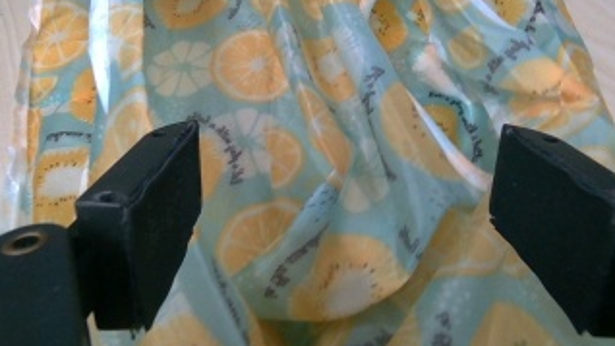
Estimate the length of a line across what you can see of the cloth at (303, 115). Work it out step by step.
Actual size ≈ 28.1 cm
Opposite edges: (18, 115), (608, 115)
Apparent size = 608 − 18 = 590 px
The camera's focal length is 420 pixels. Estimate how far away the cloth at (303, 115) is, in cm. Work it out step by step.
Depth = focal length × actual size / apparent size = 420 × 28.1 / 590 = 20.0 cm
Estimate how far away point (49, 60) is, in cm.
24.5
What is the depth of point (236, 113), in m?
0.23
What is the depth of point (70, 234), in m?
0.06
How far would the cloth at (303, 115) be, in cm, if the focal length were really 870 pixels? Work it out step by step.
Depth = focal length × actual size / apparent size = 870 × 28.1 / 590 = 41.4 cm
